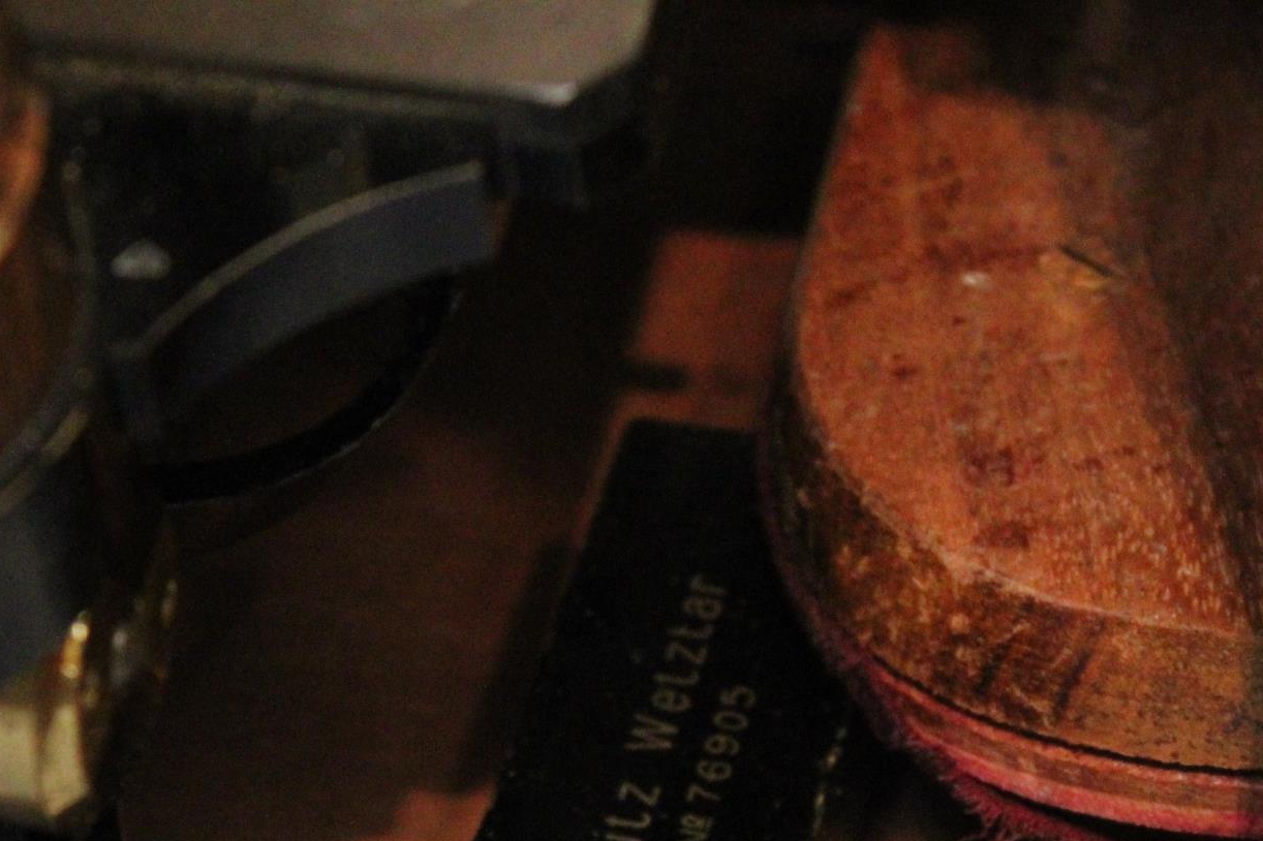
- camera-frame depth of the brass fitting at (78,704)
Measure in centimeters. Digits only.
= 30.0
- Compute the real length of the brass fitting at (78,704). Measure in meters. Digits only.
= 0.022
